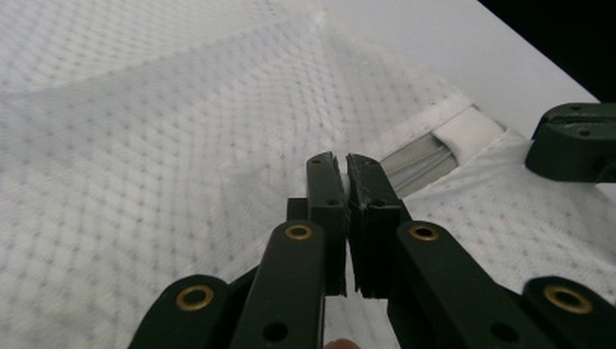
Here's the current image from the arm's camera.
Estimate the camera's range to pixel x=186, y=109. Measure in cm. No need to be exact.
15 cm
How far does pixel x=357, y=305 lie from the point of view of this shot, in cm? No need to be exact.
12 cm
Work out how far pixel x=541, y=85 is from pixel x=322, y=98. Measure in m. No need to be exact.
0.23 m
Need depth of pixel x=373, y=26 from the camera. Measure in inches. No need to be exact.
9 in
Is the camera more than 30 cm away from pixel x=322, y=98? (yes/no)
No
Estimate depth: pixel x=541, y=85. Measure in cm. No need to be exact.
28 cm
